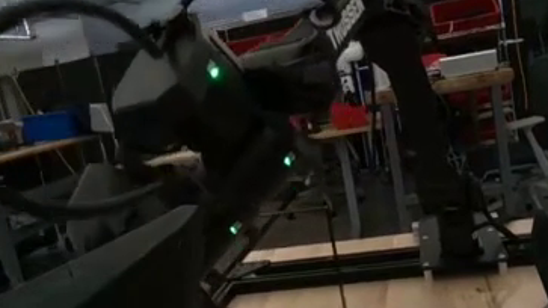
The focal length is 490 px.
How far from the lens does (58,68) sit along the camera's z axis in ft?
16.176

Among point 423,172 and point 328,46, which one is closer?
point 328,46

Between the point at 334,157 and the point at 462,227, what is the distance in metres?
2.958

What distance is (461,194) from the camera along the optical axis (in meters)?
0.660

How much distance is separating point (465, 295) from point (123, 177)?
1.673 feet

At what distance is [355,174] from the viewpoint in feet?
11.697

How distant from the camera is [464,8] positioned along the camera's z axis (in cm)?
341.2

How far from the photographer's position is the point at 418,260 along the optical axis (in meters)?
0.732

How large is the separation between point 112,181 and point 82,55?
5.032m

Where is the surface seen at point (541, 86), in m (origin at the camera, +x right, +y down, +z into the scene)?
(1.768, -0.445, 3.035)

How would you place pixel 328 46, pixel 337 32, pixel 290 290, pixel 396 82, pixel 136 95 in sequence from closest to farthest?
pixel 136 95 < pixel 328 46 < pixel 337 32 < pixel 396 82 < pixel 290 290

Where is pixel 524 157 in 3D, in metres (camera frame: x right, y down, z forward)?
(1.630, 0.025, 3.004)

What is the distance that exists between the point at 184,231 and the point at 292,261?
2.541ft

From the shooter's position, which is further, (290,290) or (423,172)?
(290,290)

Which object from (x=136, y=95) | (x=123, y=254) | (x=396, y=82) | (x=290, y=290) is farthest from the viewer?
(x=290, y=290)

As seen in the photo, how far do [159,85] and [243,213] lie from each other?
9.9 centimetres

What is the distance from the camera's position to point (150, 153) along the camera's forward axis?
303mm

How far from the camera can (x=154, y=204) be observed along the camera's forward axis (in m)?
0.285

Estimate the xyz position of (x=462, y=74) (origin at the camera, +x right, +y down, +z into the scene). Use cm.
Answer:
(107.6, -45.2, 267.3)

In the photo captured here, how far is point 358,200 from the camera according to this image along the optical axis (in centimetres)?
362.2

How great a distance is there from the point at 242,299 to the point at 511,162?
271.5cm

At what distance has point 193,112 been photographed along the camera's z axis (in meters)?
0.282

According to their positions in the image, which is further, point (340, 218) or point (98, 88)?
point (98, 88)
